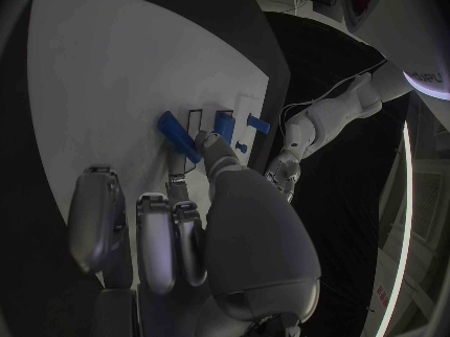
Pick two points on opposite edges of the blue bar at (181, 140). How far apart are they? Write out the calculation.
Actual size ≈ 5.3 cm
Edges: (161, 116), (198, 161)
Size in pixels = √((198 - 161)² + (161 - 116)²) = 58 px
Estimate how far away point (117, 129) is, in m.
0.088
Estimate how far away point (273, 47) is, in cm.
26.2
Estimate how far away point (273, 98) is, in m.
0.398
